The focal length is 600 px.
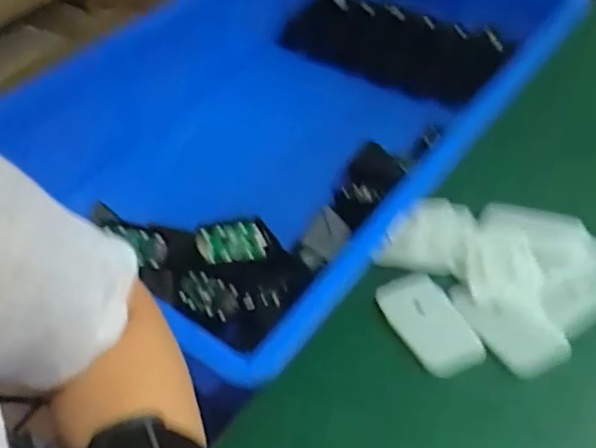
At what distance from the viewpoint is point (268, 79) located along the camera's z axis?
3.341ft

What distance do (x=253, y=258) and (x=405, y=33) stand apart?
0.39 m

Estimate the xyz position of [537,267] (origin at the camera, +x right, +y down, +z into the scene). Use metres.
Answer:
(0.160, 0.030, 0.420)

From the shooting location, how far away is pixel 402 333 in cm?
40.8

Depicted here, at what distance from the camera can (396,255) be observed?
44.5 cm

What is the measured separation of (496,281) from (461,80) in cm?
47.6

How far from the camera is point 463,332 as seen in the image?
40.2 cm

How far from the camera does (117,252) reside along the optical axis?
29.8 cm

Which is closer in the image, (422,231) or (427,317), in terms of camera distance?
(427,317)

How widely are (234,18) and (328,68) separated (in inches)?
7.65

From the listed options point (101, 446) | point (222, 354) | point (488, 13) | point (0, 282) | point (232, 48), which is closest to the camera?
point (0, 282)

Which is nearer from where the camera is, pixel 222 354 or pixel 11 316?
pixel 11 316

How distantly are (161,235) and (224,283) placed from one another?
0.09 m

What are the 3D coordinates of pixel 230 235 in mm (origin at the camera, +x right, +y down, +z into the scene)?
(-64, 11, 556)

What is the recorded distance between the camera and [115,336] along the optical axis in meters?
0.28

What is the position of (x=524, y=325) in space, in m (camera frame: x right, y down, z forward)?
(0.145, 0.065, 0.401)

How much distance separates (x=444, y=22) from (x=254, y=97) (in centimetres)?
41.8

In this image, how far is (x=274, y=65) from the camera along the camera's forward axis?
3.189ft

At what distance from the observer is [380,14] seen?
76.4cm

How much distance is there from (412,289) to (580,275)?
11.0 cm

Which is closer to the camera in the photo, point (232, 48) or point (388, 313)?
point (388, 313)

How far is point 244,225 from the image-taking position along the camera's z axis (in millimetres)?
560

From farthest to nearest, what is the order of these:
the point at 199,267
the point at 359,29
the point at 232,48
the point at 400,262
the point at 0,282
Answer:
1. the point at 232,48
2. the point at 359,29
3. the point at 199,267
4. the point at 400,262
5. the point at 0,282
